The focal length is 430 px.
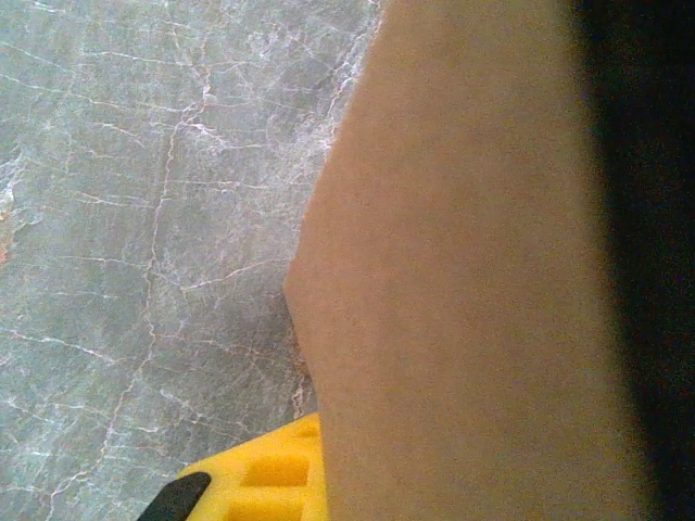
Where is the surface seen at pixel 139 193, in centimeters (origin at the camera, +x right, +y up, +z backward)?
(-6.6, 2.2, -13.7)

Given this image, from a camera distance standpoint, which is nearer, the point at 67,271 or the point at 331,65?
the point at 67,271

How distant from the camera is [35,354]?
0.415 ft

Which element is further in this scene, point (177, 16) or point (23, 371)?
point (177, 16)

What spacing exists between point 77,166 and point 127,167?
15mm

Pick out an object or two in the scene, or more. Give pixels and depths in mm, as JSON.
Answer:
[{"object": "marbled table", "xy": [142, 216], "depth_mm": 137}]

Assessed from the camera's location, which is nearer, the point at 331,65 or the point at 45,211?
the point at 45,211

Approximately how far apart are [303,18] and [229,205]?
0.075 m

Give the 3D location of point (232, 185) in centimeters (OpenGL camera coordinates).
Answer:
(-3.7, 2.6, -14.4)

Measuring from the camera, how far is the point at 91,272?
0.433ft

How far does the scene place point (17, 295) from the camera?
0.417 feet

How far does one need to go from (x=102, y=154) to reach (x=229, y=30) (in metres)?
0.061

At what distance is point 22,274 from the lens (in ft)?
0.420

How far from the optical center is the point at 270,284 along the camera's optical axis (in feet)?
0.469

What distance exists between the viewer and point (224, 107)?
146 millimetres

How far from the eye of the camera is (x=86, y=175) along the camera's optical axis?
13.5 cm

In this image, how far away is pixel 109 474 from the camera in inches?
5.01

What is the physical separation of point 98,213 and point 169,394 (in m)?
0.062
